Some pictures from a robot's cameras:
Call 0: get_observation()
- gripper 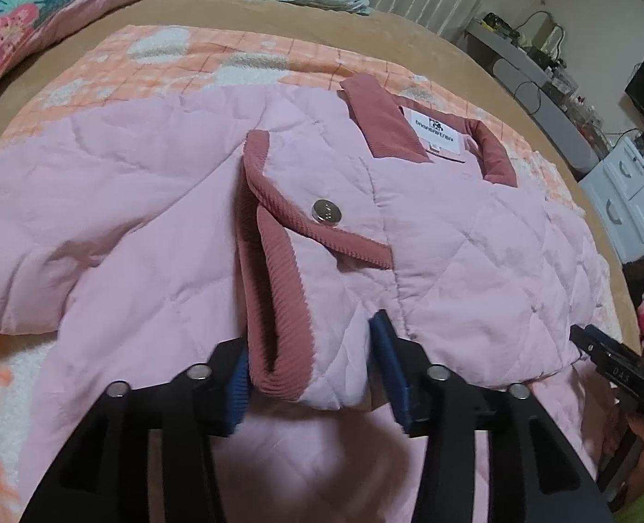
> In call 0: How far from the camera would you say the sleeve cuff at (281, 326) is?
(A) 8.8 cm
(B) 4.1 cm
(A)
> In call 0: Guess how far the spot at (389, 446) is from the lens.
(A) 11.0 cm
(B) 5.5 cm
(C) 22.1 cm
(A)
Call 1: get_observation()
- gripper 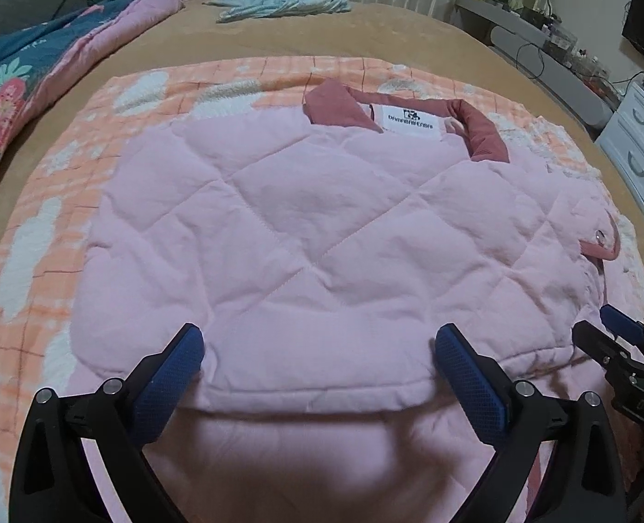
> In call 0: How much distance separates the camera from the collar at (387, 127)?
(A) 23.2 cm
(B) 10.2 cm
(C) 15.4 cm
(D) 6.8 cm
(A)
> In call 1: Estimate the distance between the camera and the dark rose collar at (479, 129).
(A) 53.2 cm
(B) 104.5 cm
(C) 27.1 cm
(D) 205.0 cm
(C)
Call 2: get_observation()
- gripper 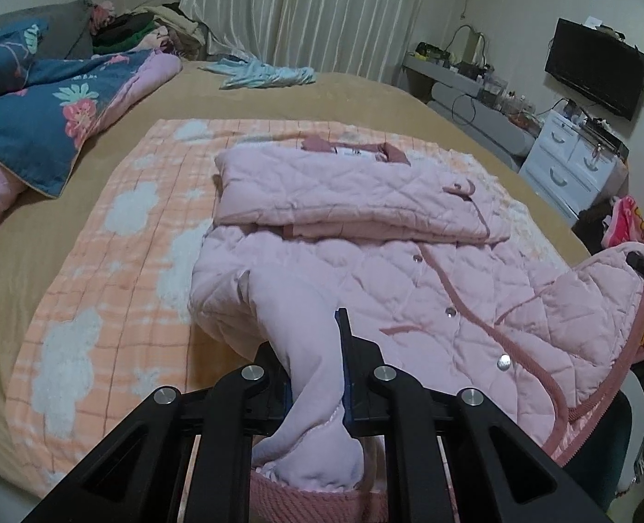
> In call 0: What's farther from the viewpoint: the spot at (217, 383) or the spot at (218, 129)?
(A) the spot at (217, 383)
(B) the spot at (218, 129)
(B)
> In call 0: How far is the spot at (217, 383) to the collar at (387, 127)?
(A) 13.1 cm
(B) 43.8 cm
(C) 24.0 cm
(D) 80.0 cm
(C)
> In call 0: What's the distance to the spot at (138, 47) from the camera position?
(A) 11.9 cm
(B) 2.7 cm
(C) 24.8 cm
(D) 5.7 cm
(C)
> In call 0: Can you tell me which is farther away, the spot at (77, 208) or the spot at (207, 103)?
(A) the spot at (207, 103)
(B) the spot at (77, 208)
(A)
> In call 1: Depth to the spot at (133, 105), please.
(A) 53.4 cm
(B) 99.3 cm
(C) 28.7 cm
(C)
